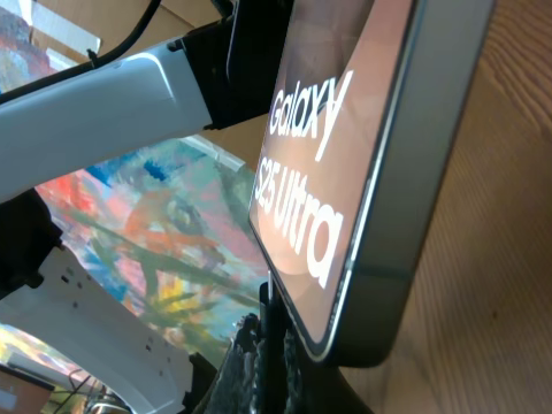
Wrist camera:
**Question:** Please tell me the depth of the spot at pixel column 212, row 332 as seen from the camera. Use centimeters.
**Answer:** 139.6 cm or so.

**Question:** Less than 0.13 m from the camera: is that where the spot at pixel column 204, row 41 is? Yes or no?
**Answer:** No.

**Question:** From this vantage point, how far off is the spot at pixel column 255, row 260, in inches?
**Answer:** Around 43.9 in.

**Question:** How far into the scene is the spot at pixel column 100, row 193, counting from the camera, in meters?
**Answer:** Close to 0.980 m.

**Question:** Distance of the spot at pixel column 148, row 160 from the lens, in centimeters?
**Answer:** 90.2 cm or so.

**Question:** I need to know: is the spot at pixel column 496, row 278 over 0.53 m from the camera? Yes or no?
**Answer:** No.

